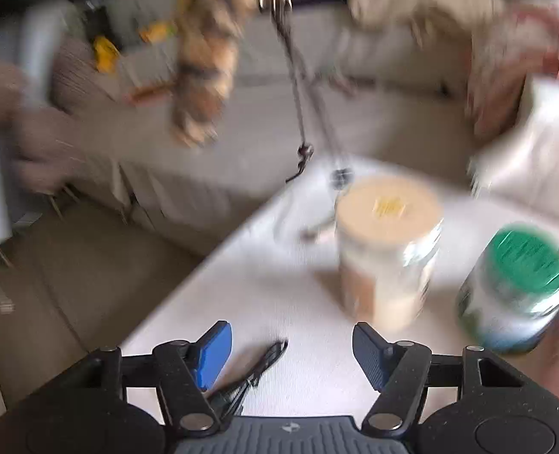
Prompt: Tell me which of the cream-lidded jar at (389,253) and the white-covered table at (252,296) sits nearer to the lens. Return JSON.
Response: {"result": "cream-lidded jar"}

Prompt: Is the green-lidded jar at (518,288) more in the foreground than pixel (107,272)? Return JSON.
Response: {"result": true}

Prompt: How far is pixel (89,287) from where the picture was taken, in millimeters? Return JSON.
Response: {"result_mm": 1141}

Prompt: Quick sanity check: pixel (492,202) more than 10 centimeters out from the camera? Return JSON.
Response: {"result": true}

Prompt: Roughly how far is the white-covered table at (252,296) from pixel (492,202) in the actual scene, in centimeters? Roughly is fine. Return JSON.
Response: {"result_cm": 29}

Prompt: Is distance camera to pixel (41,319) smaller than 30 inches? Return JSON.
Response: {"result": false}

